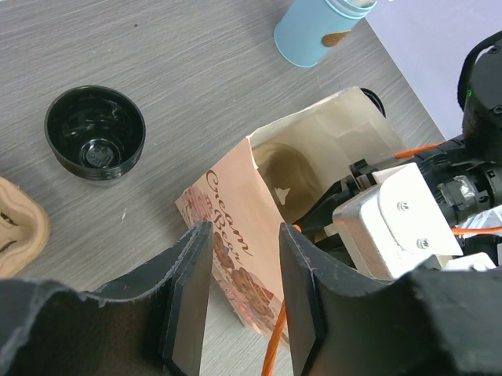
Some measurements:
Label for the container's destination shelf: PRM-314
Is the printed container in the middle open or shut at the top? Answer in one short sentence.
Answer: It is open at the top.
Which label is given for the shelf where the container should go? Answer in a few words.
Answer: PRM-314
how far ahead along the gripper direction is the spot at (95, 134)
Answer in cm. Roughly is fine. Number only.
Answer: 21
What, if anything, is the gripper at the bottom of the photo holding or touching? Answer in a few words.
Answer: The open printed container
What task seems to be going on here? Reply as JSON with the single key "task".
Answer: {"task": "two robot grippers handling an open printed container on a table"}
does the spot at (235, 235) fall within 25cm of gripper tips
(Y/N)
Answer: Y
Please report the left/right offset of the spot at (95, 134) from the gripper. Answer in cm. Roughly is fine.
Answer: left by 18
